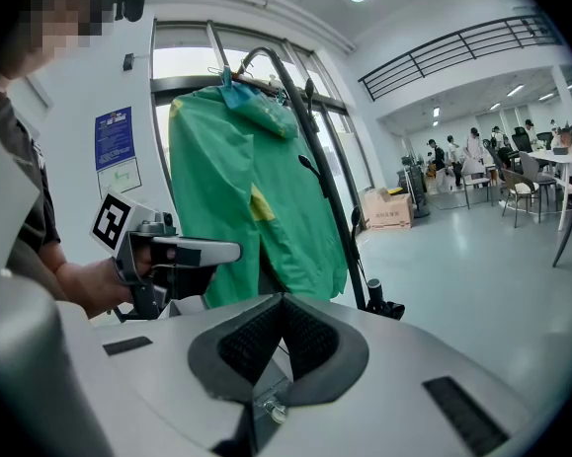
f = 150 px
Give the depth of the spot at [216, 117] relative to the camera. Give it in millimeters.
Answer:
It's 241 mm away.
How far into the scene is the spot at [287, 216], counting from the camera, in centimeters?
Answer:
Depth: 36 cm.
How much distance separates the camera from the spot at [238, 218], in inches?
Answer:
It's about 9 in away.
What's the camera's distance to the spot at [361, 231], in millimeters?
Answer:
2718 mm from the camera.
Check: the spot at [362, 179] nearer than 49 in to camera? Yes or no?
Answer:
No.
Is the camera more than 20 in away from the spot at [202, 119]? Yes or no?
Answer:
No.
